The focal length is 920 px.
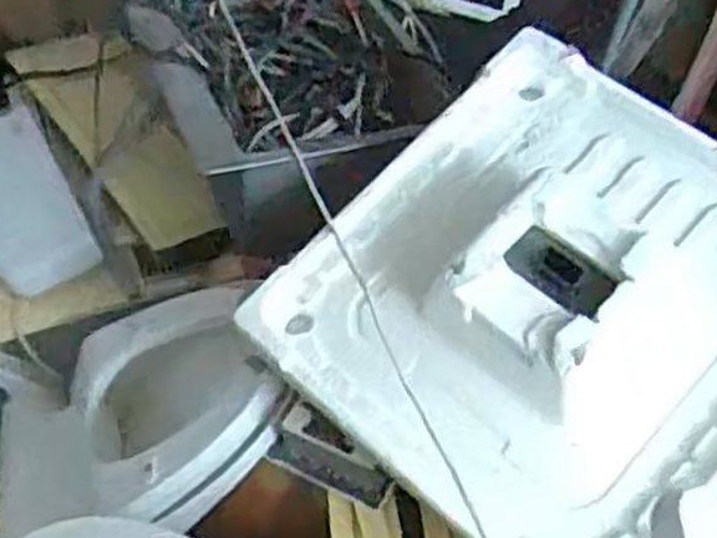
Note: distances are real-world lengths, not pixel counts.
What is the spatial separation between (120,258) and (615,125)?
0.917 m

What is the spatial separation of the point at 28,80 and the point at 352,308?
3.356 feet

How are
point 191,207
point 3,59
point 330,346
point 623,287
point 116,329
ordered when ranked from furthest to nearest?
point 3,59
point 191,207
point 116,329
point 330,346
point 623,287

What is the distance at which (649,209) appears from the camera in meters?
1.233

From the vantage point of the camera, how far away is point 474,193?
1313mm

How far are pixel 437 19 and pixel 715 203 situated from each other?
0.714 metres

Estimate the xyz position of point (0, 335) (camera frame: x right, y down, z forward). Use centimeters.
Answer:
(-62.1, 11.6, 161.2)

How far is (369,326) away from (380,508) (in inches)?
9.53

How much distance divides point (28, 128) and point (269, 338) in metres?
0.887

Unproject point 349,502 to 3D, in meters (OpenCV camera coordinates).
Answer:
(-0.012, 0.314, 1.241)

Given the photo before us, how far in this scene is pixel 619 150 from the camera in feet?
4.243

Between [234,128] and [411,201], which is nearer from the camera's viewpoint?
[411,201]

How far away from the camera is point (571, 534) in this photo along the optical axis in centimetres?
109.2

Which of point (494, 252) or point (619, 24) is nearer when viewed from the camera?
point (494, 252)

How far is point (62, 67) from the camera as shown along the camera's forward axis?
1851mm

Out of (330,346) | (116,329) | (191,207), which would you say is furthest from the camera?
(191,207)

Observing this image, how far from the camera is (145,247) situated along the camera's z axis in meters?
1.715

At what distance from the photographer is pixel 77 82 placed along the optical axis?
71.77 inches

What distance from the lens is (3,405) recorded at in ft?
5.222

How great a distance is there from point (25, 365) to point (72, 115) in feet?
1.615

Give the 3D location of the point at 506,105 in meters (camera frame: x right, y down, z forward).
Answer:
(0.218, -0.242, 1.357)

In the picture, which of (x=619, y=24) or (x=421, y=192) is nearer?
(x=421, y=192)

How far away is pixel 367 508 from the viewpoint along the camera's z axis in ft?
4.042
